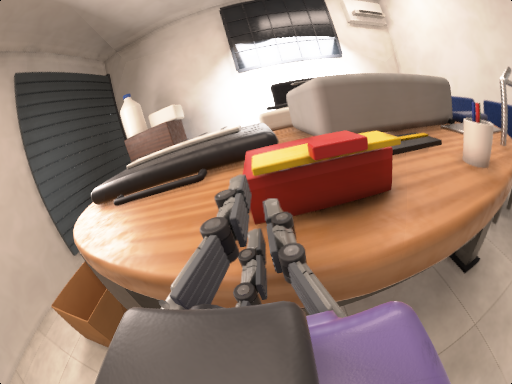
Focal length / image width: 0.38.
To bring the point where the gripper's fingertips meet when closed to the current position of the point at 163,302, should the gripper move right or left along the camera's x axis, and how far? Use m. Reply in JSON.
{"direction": "left", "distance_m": 0.021}

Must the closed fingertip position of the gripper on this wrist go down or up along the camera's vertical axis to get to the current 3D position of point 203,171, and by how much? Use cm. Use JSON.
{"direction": "up", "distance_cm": 8.6}

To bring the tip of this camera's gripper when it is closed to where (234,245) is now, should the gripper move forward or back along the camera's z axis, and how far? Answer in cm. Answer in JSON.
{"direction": "back", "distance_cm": 5.7}

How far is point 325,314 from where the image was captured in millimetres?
43

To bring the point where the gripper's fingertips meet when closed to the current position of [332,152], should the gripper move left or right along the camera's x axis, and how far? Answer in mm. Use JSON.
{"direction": "right", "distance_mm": 67}

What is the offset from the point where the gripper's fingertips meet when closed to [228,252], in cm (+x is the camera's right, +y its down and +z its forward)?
(-1.8, 0.5, -6.0)

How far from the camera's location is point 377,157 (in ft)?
0.745

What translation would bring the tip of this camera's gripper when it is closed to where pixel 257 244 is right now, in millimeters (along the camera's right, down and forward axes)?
(-3, 18, 2)

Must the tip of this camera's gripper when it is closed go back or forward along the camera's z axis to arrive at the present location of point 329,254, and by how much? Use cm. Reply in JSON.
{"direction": "forward", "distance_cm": 2.9}

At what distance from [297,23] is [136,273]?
345.7 centimetres

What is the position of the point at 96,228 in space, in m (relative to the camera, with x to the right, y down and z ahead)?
(-0.468, 0.107, 0.421)

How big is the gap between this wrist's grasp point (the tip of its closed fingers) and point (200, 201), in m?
0.277

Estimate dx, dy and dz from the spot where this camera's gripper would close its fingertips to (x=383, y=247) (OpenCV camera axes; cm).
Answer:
(12.7, 3.3, 1.1)

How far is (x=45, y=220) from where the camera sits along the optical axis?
119.0 centimetres

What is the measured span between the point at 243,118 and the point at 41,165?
2.920 meters

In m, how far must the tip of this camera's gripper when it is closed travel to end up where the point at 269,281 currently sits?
0.069

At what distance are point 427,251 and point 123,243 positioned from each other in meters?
0.483

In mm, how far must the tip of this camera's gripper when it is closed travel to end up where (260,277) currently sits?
45

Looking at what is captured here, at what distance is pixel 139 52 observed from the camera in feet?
7.486

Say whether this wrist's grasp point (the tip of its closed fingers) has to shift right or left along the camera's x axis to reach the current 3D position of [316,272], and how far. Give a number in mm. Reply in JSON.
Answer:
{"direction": "right", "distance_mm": 54}
